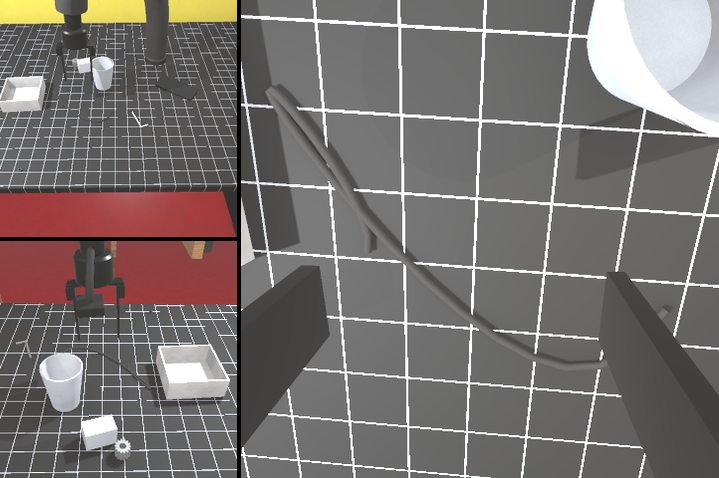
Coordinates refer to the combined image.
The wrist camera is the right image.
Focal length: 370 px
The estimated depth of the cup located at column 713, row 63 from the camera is 15.2 centimetres.
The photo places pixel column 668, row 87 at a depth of 16.7 centimetres.
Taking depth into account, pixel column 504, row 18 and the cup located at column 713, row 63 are 9.3 centimetres apart.
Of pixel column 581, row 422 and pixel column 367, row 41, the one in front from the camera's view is pixel column 367, row 41.
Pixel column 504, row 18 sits 16.9 centimetres from the camera.
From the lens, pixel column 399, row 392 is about 24.3 centimetres away.
